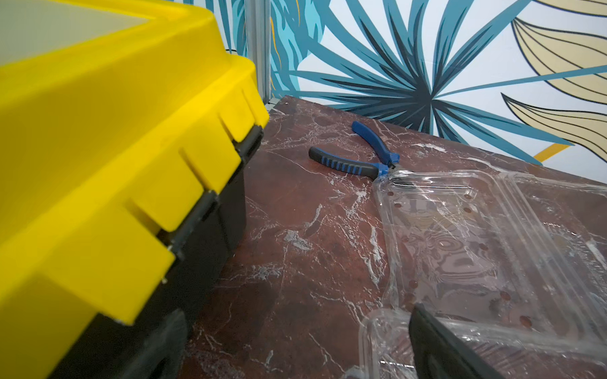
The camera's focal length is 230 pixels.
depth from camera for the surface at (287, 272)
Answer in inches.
8.6
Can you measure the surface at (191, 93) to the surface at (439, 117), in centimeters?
43.1
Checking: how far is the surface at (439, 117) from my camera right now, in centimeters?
41.1
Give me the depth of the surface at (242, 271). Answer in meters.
0.213
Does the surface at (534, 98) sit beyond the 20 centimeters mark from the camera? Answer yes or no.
Yes.
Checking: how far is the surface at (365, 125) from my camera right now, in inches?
16.5
